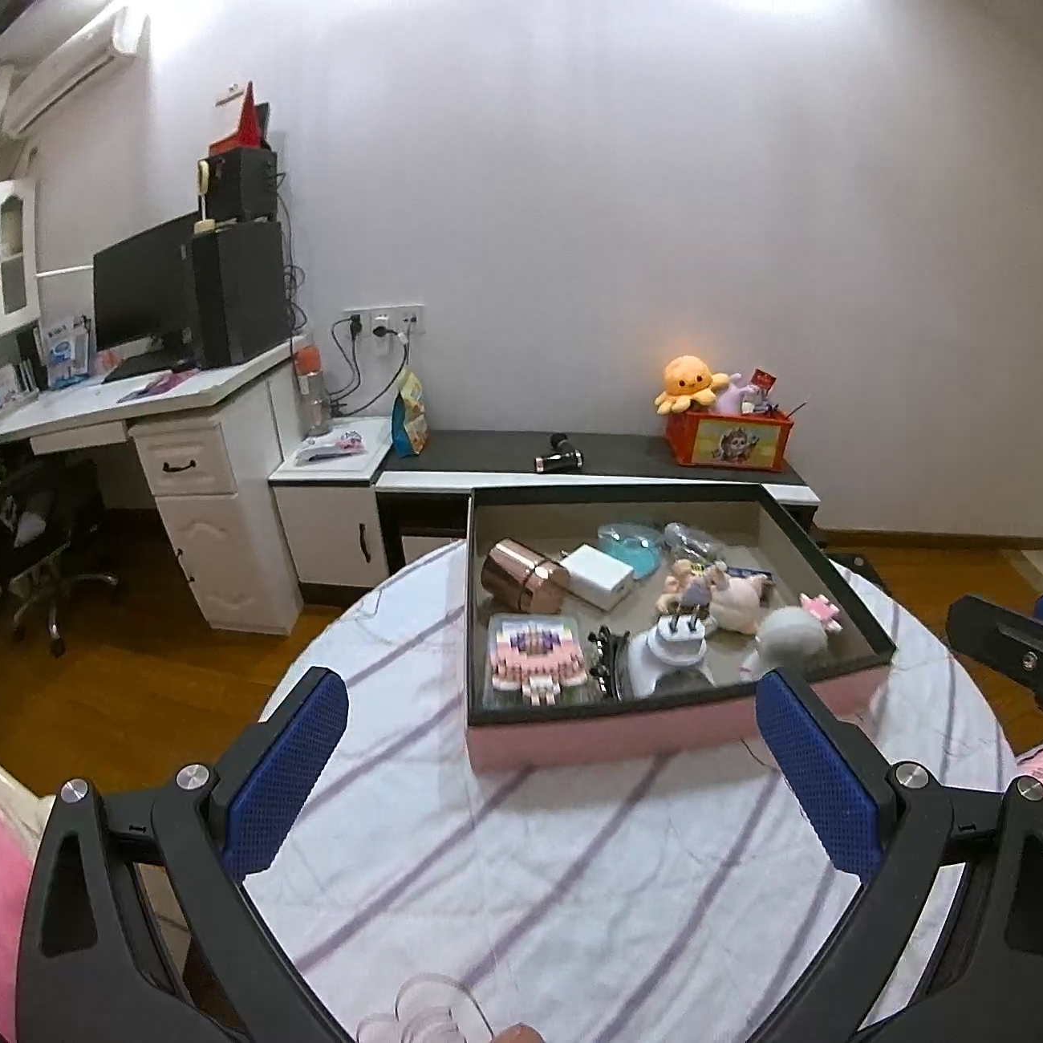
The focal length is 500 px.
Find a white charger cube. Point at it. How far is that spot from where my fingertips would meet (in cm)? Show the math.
Where the fingertips would meet: pixel (546, 656), depth ≈ 13.1 cm
White charger cube: pixel (598, 572), depth ≈ 38.1 cm
Forward = object depth - fingertip depth = 38.1 - 13.1 = 25.0 cm
Right of the fingertips ≈ 3.9 cm
Down from the fingertips ≈ 0.0 cm
Straight-line distance = √(forward² + right² + down²) = √(25.0² + 3.9² + 0.0²) = 25.3 cm
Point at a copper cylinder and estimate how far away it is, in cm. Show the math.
Position in the image: (524, 574)
Opposite edges: (484, 563), (563, 599)
Span in the image = √((563 - 484)² + (599 - 563)²) = 87 px
True span ≈ 6.5 cm
Depth = focal length × true span / span in the image = 500 × 6.5 / 87 = 37.4 cm
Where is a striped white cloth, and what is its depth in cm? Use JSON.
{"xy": [560, 867], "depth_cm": 21.1}
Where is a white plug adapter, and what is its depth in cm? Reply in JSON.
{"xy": [668, 651], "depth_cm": 28.3}
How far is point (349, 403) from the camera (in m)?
1.41
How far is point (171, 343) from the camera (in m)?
1.16
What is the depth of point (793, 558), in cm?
39.5
